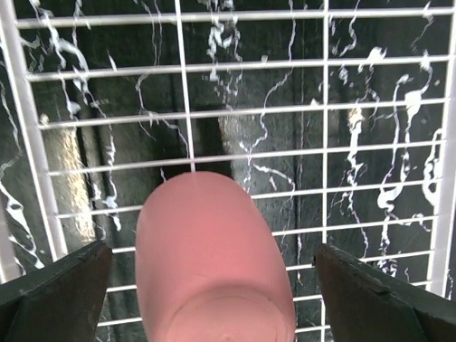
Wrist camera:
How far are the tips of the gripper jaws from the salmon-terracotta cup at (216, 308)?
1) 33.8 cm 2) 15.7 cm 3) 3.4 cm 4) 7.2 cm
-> 3
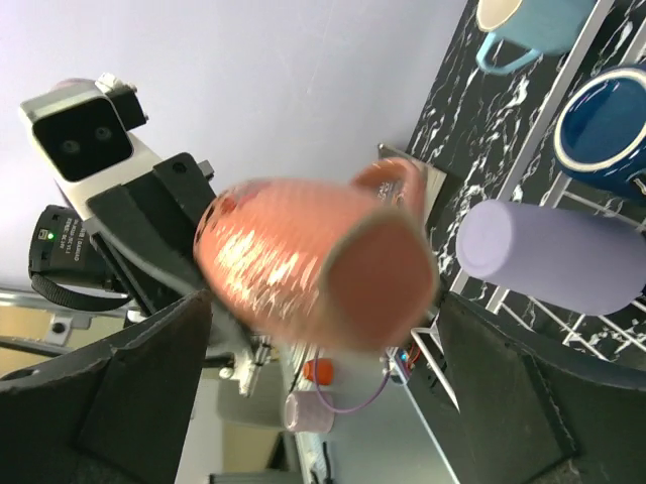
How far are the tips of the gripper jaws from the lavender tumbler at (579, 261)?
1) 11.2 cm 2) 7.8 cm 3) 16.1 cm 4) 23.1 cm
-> 4
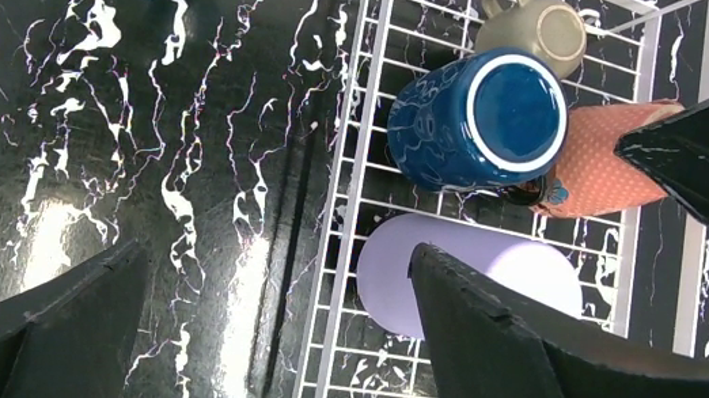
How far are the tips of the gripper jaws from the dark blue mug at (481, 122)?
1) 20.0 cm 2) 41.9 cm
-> 1
